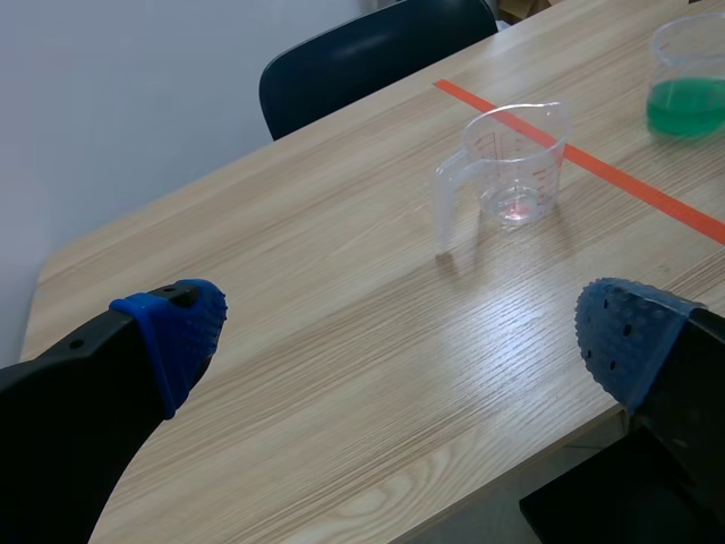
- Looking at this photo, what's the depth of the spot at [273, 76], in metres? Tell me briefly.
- In this image, the depth of the spot at [273, 76] is roughly 0.742 m.
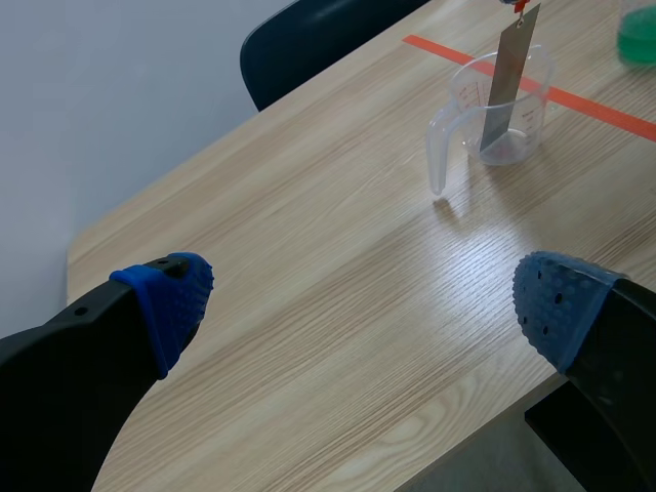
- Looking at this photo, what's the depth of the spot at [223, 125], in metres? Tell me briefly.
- In this image, the depth of the spot at [223, 125] is roughly 1.035 m.
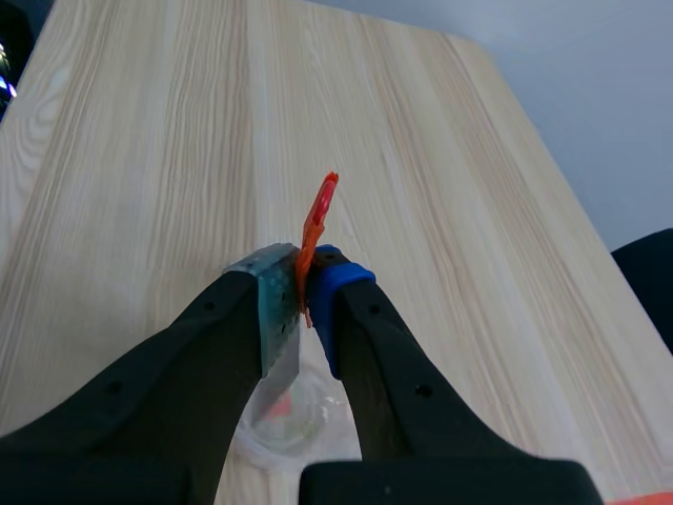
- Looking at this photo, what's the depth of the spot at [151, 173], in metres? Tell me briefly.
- In this image, the depth of the spot at [151, 173] is roughly 0.346 m.
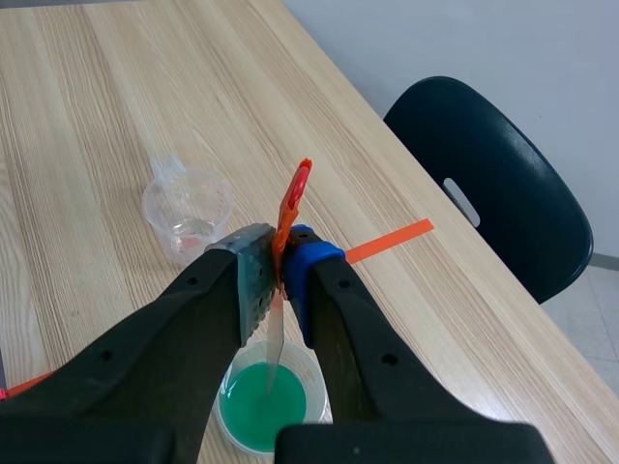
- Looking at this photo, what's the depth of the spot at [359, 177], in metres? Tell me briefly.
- In this image, the depth of the spot at [359, 177] is roughly 0.590 m.
